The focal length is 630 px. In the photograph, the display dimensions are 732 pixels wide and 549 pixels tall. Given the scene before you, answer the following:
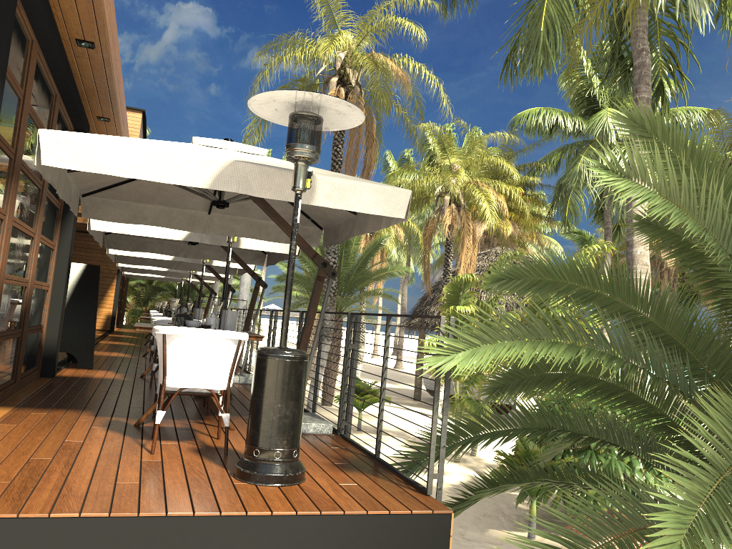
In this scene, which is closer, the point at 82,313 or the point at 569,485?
the point at 569,485

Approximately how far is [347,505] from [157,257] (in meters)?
7.99

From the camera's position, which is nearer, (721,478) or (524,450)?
(721,478)

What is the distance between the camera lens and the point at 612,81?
13.6 metres

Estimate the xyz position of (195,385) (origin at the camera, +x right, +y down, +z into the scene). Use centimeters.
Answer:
(-108, 78, 401)

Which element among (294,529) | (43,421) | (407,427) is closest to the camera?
(294,529)

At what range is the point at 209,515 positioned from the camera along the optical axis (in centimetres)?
286

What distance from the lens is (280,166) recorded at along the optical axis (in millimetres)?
4380

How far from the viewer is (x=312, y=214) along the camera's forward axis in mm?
6287

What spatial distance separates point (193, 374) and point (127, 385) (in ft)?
11.3

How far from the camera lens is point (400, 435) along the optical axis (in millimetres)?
16194

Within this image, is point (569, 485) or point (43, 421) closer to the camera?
point (569, 485)

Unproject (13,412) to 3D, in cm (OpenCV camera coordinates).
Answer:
(-271, 115, 488)

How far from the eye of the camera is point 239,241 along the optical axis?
24.3 ft

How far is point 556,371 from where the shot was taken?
16.9ft

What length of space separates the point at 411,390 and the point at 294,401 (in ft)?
87.2

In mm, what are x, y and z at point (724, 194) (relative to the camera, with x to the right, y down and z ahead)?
(2302, -434, 4069)

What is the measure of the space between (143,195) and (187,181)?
2.24 metres

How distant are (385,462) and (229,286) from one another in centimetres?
818

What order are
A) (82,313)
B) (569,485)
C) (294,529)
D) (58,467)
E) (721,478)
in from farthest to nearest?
(82,313) → (569,485) → (58,467) → (294,529) → (721,478)

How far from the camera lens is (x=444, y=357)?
3498mm

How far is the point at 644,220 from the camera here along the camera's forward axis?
18.1ft

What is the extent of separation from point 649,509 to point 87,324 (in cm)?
754
